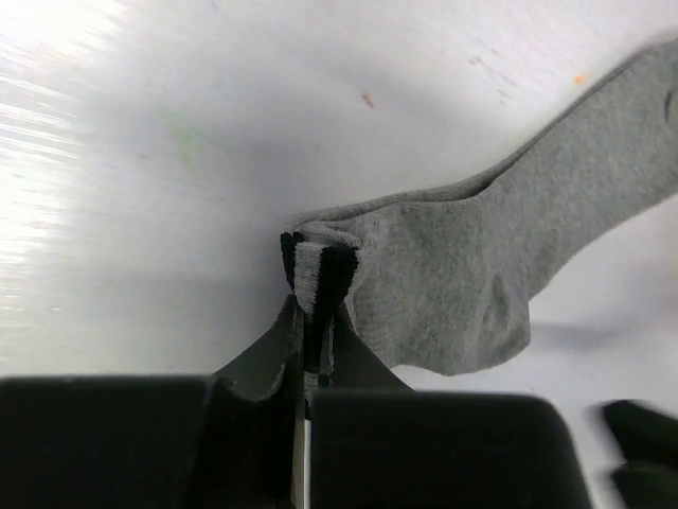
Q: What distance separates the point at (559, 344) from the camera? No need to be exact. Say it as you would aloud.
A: two hundred fifty-two millimetres
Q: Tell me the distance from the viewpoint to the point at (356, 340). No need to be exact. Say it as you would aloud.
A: one hundred one millimetres
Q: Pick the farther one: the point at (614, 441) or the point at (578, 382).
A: the point at (578, 382)
